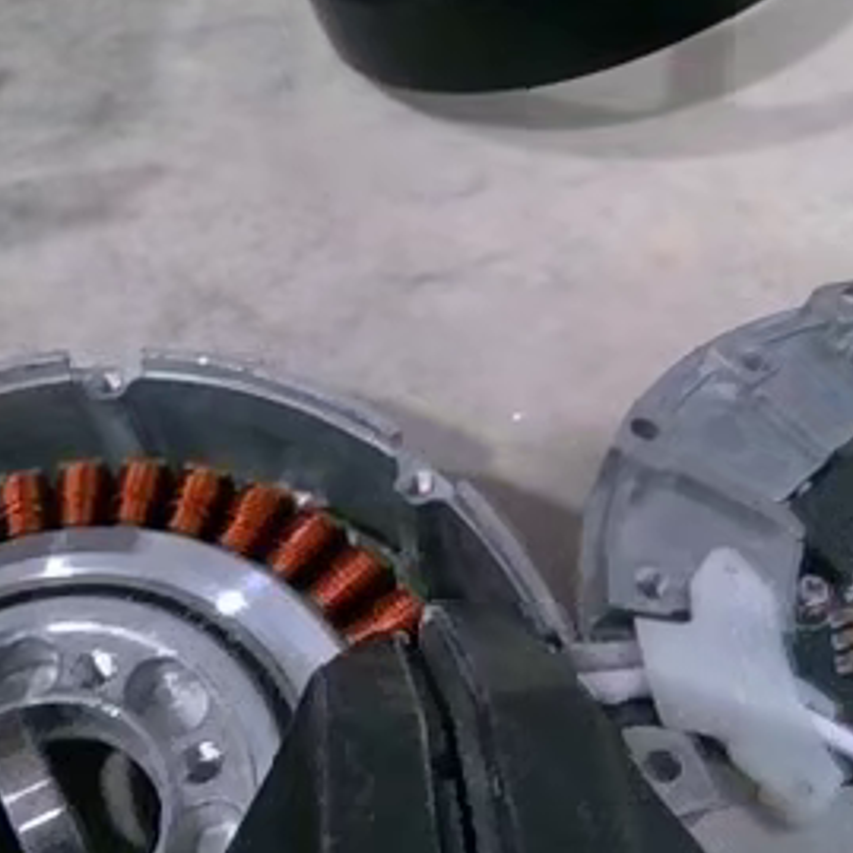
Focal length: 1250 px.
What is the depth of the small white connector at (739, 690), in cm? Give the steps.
Real size: about 2.0 cm
Edge pixels: (688, 606), (816, 817)
Size in the image = sqrt((816 - 688)^2 + (817 - 606)^2) = 247 px
Distance = focal length * real size / size in the image = 1250 * 2.0 / 247 = 10.1 cm
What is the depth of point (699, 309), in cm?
16.5
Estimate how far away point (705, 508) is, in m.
0.12
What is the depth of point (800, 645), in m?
0.11
